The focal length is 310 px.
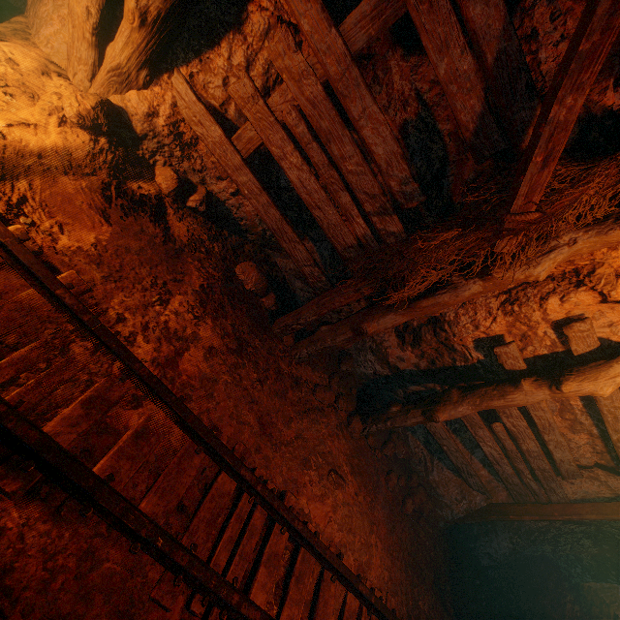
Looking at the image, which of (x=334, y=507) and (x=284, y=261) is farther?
(x=284, y=261)

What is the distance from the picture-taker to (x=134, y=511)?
201cm

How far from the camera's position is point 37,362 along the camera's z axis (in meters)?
1.99

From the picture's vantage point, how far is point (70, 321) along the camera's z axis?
7.23 ft

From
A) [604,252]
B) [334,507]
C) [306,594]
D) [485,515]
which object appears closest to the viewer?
[604,252]

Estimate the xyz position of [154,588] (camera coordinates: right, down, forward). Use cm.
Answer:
(-102, 182, 203)

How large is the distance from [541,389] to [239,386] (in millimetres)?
3266

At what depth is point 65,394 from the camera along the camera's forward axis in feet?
6.72

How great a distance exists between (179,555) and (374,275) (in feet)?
9.35

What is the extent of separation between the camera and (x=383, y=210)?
10.1 ft

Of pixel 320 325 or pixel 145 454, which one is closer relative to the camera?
pixel 145 454

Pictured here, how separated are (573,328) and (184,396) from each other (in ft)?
12.9

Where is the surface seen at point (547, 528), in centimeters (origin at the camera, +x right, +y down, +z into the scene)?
(422, 388, 550)

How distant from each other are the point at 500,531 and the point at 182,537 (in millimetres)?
6125

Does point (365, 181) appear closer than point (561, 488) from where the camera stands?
Yes

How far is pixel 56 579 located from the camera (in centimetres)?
170

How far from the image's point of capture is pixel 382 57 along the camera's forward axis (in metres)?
2.68

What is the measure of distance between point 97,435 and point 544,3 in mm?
4417

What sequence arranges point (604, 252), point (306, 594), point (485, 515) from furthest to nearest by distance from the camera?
point (485, 515) > point (306, 594) > point (604, 252)

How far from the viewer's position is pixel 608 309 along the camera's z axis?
315 cm

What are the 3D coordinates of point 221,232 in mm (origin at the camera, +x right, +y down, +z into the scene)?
(-1138, -989, 3980)

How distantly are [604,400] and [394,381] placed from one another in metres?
2.56

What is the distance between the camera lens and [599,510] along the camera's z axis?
173 inches
